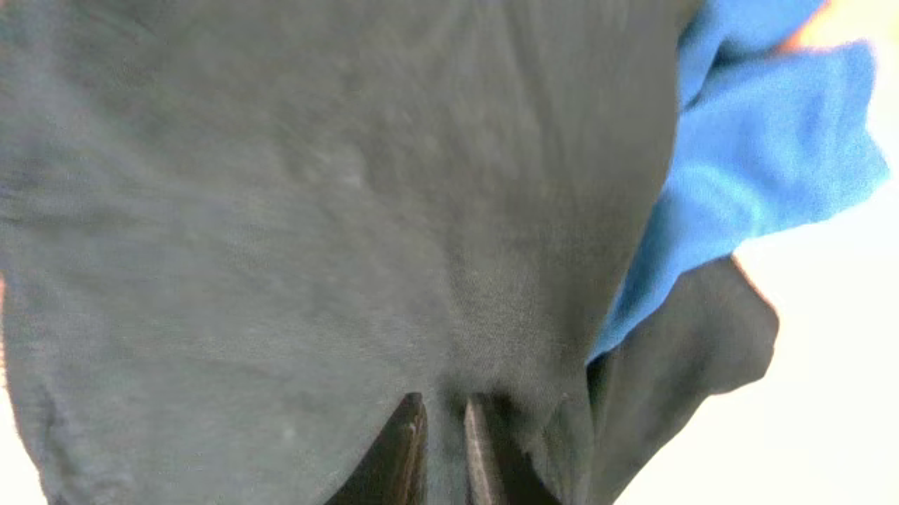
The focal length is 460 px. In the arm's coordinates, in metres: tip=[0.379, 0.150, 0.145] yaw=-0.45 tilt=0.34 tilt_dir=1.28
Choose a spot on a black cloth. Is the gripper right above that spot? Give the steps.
Black cloth: pixel (329, 184)
Where the gripper would land: (463, 292)
Offset right in the picture ~ -0.068 m
Offset up in the picture ~ 0.051 m
Picture right, in the arm's axes = (cos(yaw), sin(yaw)) = (cos(-0.45), sin(-0.45)) = (0.900, -0.435)
Picture up, in the arm's axes = (-sin(yaw), cos(yaw)) = (0.435, 0.900)
Move = offset right * picture right + offset up * picture up = -0.068 * (0.900, -0.435) + 0.051 * (0.435, 0.900) = (-0.039, 0.075) m
Target = tip + move = (0.379, 0.150) + (-0.039, 0.075) = (0.340, 0.225) m
Distance to move = sqrt((-0.039)**2 + 0.075**2) = 0.085 m
Lined up (within 0.02 m)? 0.085 >= 0.02, so no
